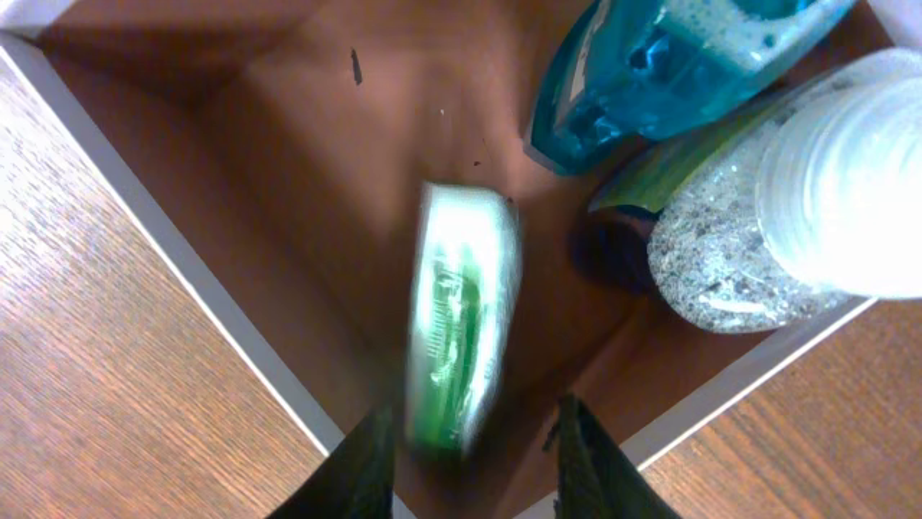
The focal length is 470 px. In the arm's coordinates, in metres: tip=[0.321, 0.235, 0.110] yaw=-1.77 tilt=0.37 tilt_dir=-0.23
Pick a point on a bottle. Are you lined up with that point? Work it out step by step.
Bottle: pixel (731, 267)
Where the gripper would land: (454, 355)
Offset right in the image ≈ 0.066 m
Offset up in the image ≈ 0.032 m
Image right, in the arm's axes = (cos(yaw), sin(yaw)) = (cos(-1.77), sin(-1.77)) = (-0.198, -0.980)
Image up, in the arm's axes = (-sin(yaw), cos(yaw)) = (0.980, -0.198)
Move = offset right * image right + offset up * image up = 0.066 * (-0.198, -0.980) + 0.032 * (0.980, -0.198) = (0.018, -0.071) m
Target = tip + move = (0.321, 0.235) + (0.018, -0.071) = (0.339, 0.164) m
Length of the move = sqrt(0.018^2 + (-0.071)^2) = 0.073 m
Lined up (within 0.02 m)? 0.073 >= 0.02, so no
